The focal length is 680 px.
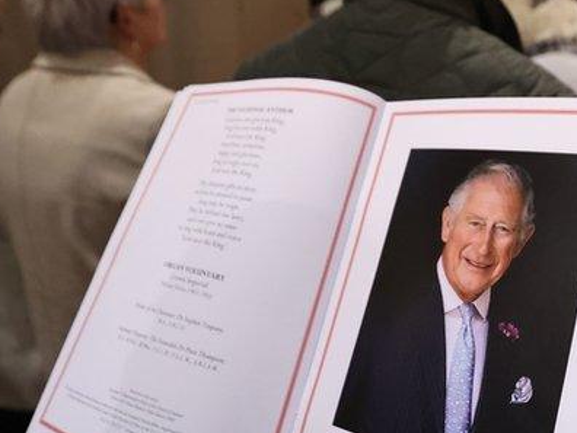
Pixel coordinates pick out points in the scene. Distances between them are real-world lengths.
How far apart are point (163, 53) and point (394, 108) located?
2.41 meters

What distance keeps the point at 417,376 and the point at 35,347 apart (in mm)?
1400

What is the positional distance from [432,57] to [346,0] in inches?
9.1

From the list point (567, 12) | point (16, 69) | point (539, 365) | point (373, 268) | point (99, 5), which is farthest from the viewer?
point (16, 69)

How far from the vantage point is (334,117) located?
0.68 metres

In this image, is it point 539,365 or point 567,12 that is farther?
point 567,12

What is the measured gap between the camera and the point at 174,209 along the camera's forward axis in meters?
0.75

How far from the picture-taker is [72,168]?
1449 millimetres

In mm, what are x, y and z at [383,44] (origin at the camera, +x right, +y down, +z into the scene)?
(163, -288, 1135)

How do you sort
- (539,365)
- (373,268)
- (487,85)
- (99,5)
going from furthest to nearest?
1. (99,5)
2. (487,85)
3. (373,268)
4. (539,365)

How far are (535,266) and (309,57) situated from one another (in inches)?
30.5

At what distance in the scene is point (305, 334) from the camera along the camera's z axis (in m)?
0.64

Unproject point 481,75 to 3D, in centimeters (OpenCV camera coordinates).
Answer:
(30, -22, 103)

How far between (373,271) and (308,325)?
83mm

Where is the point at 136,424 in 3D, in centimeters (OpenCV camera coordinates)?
(-13, 19, 68)

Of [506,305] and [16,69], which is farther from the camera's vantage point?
[16,69]

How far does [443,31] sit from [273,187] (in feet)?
1.86

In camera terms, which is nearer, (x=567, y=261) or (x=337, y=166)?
(x=567, y=261)

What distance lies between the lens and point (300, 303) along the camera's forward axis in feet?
2.13

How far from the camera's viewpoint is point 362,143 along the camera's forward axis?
674mm

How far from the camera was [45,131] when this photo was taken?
1.49 meters

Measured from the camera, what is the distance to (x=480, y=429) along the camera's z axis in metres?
0.50

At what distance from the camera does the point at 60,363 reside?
2.52 feet
